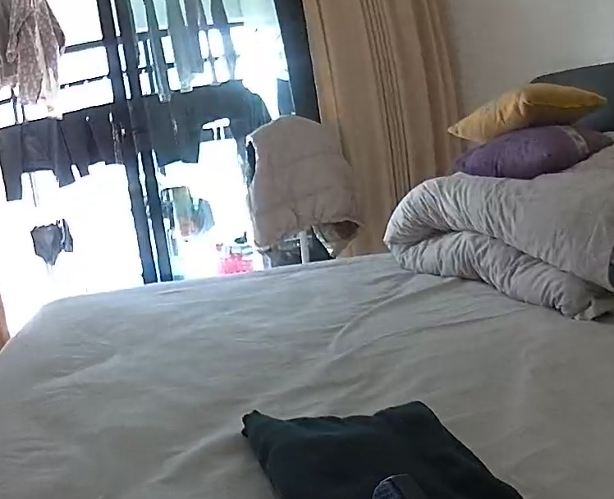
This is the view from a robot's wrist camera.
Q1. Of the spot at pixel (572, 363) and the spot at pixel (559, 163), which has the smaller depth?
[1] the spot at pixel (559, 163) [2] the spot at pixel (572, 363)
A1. 2

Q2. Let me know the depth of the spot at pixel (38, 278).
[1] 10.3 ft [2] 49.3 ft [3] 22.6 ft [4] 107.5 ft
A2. 1

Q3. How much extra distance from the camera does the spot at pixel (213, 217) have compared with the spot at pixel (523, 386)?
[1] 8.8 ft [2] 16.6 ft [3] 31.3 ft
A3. 1

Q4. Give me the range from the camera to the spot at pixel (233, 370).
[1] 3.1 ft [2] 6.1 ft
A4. 1

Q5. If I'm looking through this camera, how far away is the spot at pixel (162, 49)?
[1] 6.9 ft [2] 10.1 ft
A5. 2

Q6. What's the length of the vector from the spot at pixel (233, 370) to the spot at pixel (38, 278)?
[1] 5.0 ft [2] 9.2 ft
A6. 2

